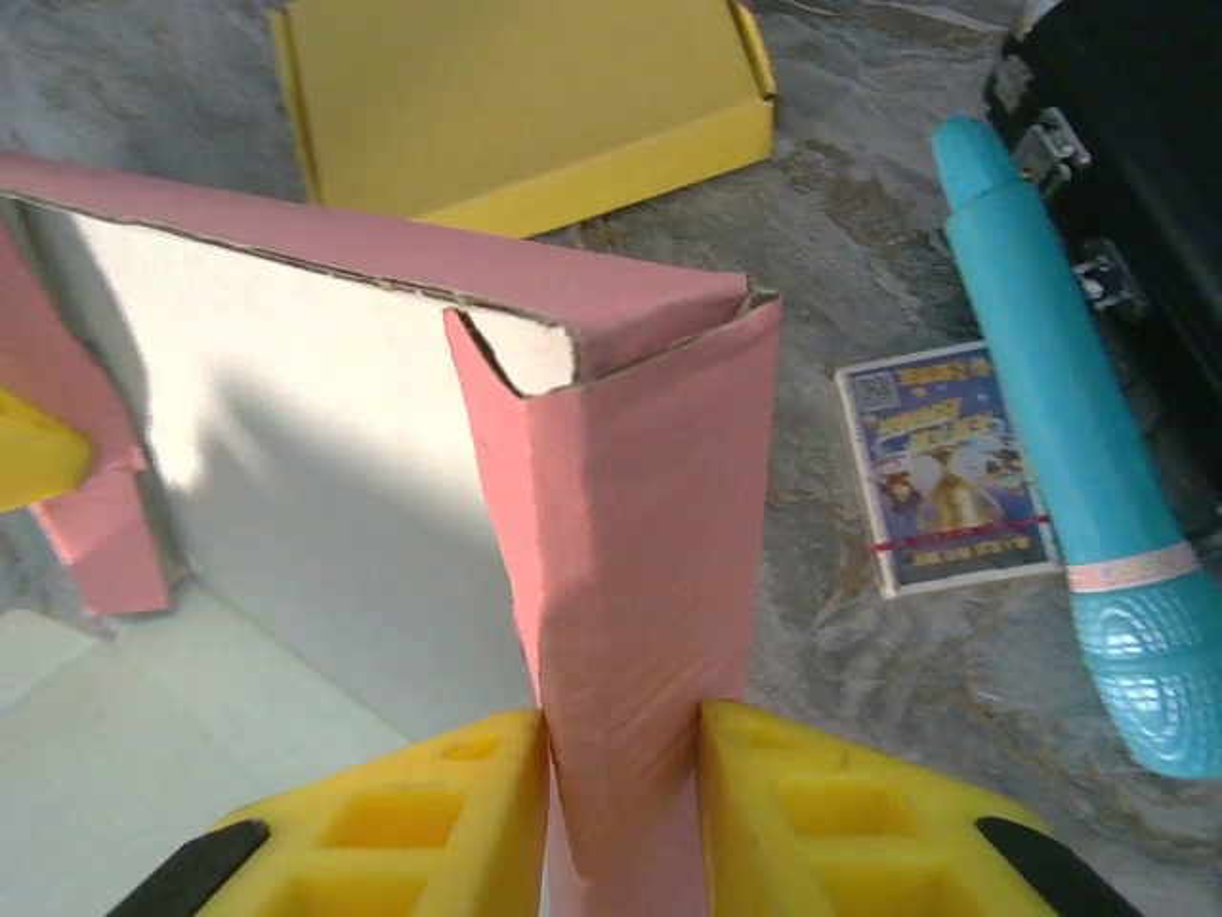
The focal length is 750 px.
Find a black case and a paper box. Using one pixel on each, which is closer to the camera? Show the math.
Black case: at (1104, 86), depth ≈ 24.1 cm
Paper box: at (493, 115), depth ≈ 31.5 cm
Comparison: 24.1 < 31.5
Closer to the camera: black case
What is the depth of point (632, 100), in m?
0.31
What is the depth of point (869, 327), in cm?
30.6
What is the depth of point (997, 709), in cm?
27.0
